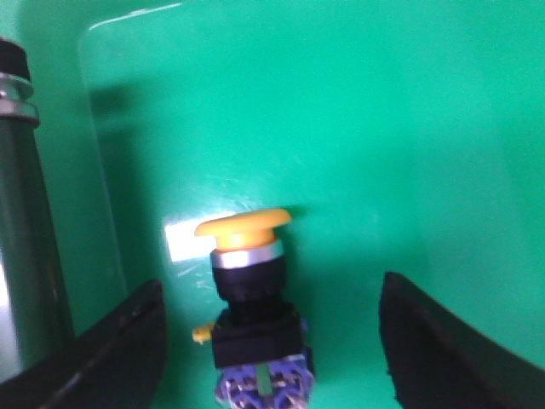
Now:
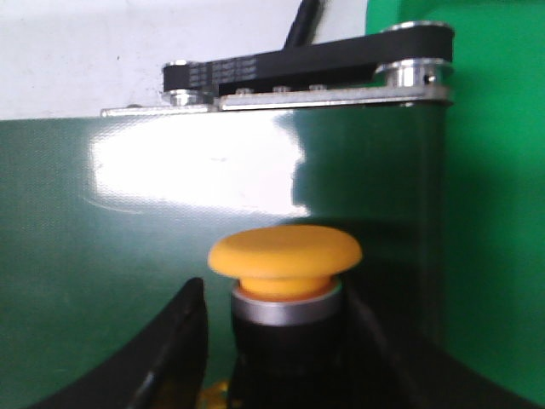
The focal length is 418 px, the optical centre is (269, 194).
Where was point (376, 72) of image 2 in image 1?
out of view
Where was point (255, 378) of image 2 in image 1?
moved
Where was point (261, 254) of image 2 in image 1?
moved
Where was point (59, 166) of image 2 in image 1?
out of view
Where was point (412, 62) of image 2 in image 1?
out of view
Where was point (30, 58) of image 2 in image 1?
out of view
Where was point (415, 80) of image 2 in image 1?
out of view
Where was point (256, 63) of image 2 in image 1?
out of view
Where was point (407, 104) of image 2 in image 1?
out of view
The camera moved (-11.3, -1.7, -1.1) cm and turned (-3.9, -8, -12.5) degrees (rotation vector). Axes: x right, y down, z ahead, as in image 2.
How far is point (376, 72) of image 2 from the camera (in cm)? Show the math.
Same point in image 1: out of view, so can't triangulate
Estimated depth ≈ 15.2 cm
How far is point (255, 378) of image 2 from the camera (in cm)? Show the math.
Same point in image 1: it moved, so can't triangulate
Estimated depth ≈ 9.7 cm
